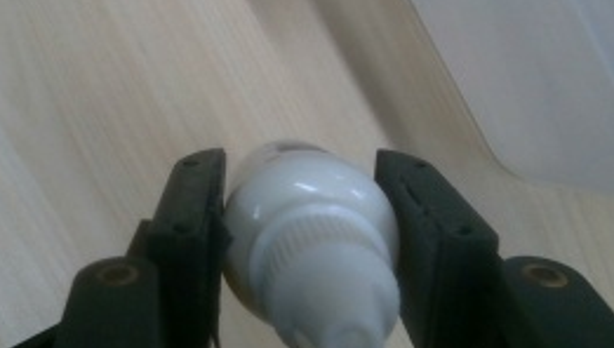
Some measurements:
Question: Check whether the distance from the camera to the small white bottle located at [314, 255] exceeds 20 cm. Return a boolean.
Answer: False

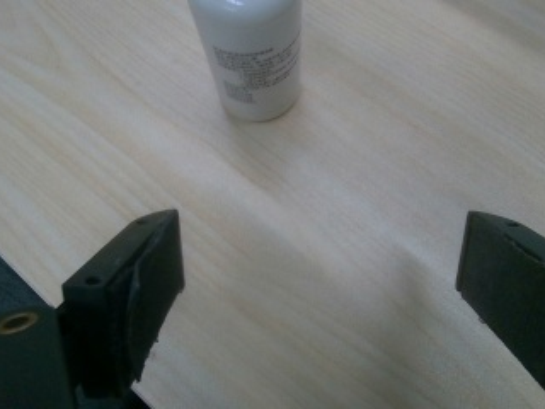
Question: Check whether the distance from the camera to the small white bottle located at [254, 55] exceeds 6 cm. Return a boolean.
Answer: True

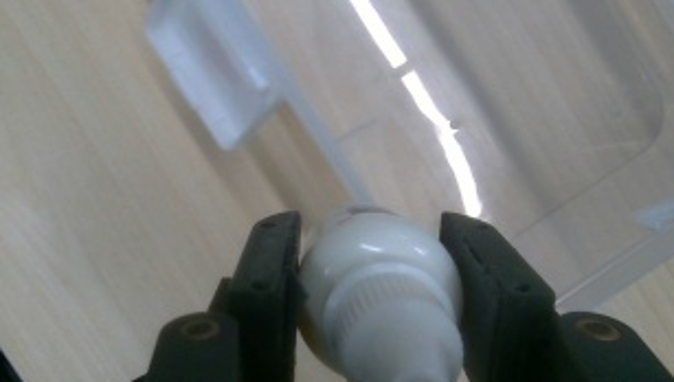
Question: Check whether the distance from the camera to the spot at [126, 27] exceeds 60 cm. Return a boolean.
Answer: False

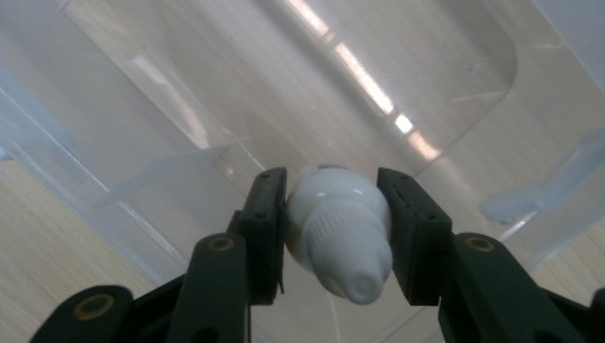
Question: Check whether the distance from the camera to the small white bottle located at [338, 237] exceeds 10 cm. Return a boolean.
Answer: False

